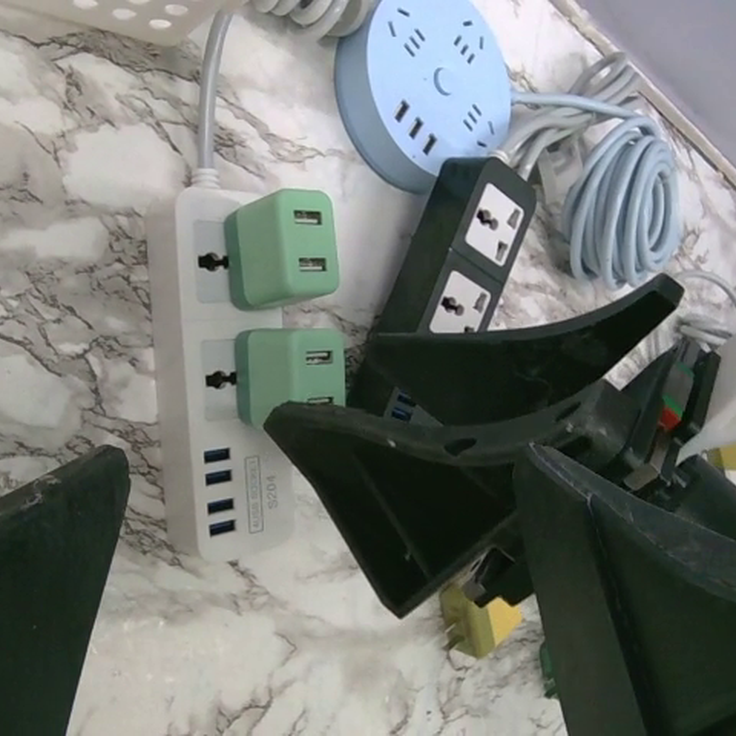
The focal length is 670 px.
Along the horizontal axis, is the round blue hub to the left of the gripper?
no

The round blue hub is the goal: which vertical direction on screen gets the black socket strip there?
up

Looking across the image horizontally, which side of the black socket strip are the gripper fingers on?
left

